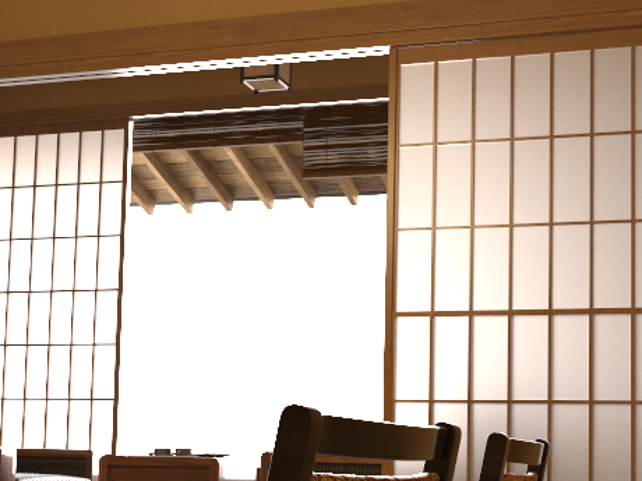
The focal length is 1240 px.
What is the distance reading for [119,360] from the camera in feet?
20.9

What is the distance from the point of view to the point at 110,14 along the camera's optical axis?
4.76m

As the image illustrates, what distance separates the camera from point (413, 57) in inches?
172

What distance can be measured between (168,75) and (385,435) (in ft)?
17.8

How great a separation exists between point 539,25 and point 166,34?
4.51 ft

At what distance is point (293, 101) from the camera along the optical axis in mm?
6300

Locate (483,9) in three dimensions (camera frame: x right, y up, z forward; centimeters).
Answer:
(55, 78, 427)

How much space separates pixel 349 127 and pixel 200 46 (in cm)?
177

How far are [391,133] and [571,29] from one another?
2.27 feet

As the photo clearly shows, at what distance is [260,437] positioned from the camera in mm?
12528

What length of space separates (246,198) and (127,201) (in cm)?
183

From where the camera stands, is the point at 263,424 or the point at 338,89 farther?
the point at 263,424

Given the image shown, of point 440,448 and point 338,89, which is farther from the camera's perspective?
point 338,89

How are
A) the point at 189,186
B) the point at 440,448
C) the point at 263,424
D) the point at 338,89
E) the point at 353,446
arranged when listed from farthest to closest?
the point at 263,424, the point at 189,186, the point at 338,89, the point at 440,448, the point at 353,446

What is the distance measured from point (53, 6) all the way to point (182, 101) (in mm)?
1687

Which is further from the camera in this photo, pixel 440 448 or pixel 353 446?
pixel 440 448

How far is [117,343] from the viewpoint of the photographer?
21.0 ft

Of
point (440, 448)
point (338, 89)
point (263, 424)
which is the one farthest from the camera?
point (263, 424)

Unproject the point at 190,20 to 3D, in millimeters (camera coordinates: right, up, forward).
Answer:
(-478, 806, 4649)

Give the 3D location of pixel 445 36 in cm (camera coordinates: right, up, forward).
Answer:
(43, 69, 430)

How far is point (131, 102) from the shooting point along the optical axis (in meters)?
6.60

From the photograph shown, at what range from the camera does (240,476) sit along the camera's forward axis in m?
5.14

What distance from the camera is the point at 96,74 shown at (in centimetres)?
479
